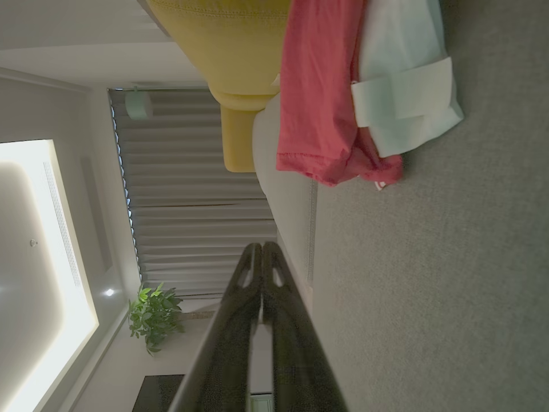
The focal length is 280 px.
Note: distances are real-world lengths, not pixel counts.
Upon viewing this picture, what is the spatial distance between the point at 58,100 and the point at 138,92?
0.848 meters

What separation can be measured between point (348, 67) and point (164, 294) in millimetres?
3805

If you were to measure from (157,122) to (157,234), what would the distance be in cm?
155.0

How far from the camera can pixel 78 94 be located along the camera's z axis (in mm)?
3278

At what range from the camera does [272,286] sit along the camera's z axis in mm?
80

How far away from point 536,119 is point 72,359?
3.706 metres

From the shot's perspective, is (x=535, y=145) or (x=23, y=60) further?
(x=23, y=60)

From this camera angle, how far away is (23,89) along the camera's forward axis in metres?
2.414

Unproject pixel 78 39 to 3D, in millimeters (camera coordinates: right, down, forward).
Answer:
(-1135, -970, 1612)

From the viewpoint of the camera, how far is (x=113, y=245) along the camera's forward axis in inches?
155.67

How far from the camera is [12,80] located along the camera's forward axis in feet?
7.502

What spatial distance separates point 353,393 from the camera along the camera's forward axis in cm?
27.2

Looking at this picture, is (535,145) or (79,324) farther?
(79,324)

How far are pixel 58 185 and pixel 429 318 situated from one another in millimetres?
3395

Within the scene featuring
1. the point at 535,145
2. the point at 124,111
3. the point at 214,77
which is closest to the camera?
the point at 535,145

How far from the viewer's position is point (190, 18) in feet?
1.685

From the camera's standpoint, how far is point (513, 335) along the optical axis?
4.80 inches

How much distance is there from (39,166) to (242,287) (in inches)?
128.99

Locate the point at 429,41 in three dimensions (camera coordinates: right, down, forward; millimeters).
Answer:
(78, -83, 150)

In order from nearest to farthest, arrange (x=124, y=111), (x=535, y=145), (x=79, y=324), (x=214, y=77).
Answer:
(x=535, y=145) → (x=214, y=77) → (x=79, y=324) → (x=124, y=111)

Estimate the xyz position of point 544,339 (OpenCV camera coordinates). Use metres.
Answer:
(0.109, 0.054, 0.110)

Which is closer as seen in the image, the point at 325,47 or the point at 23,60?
the point at 325,47

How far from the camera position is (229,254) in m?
4.194
